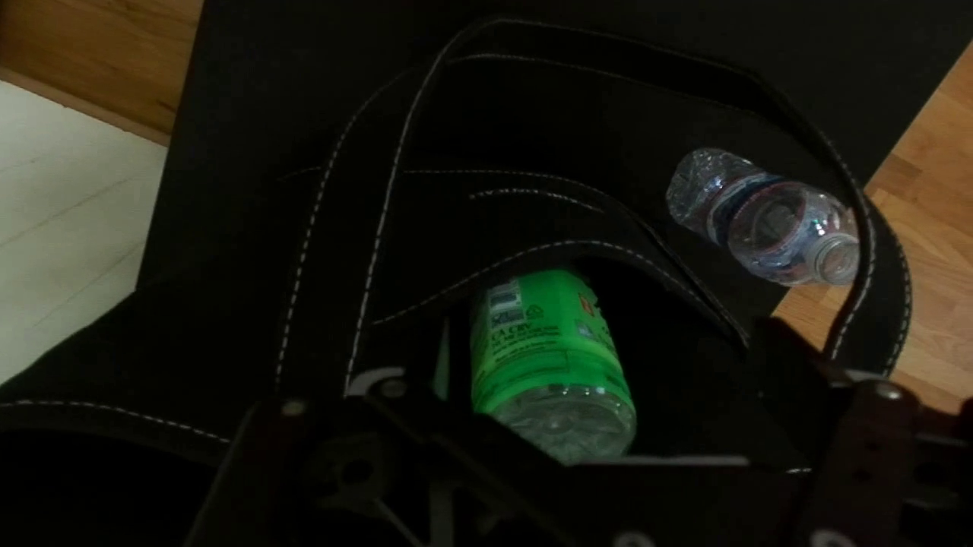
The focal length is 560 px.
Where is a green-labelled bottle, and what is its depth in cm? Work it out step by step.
Pixel: (550, 341)
Opposite edges: (471, 398), (616, 351)
Span in pixels = √((616 - 471)² + (398 - 351)²) = 152 px
Physical span ≈ 6.5 cm
Distance from the camera = focal length × physical span / span in pixels = 560 × 6.5 / 152 = 23.9 cm
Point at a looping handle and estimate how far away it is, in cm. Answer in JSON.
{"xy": [851, 189], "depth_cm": 23.9}
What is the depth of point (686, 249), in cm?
49.2
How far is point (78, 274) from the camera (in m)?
0.53
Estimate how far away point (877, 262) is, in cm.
23.1
